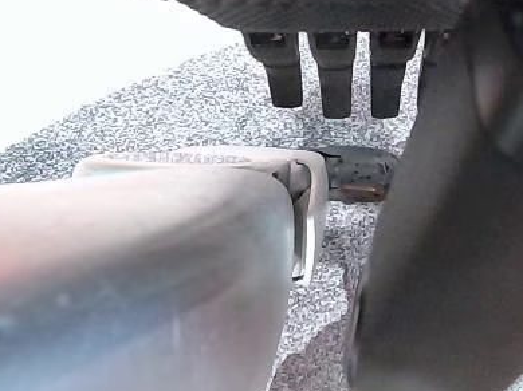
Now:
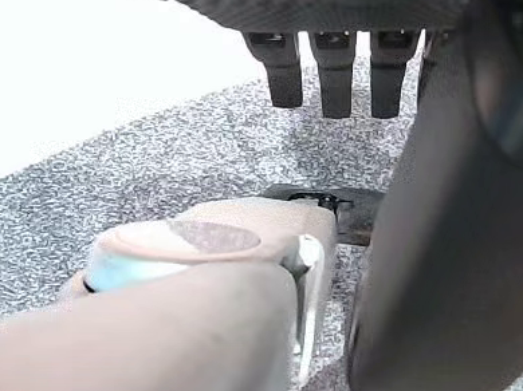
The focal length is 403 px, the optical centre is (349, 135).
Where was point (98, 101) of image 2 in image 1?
[75, 75]
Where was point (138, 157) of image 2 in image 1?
[121, 129]
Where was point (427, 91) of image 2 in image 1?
on the gripper
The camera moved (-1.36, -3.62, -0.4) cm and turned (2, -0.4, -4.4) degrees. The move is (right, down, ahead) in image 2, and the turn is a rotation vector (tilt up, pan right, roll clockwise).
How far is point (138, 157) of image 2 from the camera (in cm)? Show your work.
Match in image 1: (121, 129)
Lens distortion: small
Without the rotation = (121, 129) rotated by (-2, 0.4, 4.4) degrees = (125, 126)
Shift in y = 126 - 157 = -31 px
Pixels from centre = 126 - 135 = -9 px
Depth = (focal length × move down - pixels from centre × move ahead) / shift = (403 × (-3.62) - (-9) × (-0.4)) / (-31) = (-1458.86 - 3.6) / (-31) = -1462.46 / (-31) = 47.2 cm
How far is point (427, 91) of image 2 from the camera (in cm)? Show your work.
Match in image 1: it moves with the camera, so can't triangulate
Estimated depth ≈ 7.2 cm
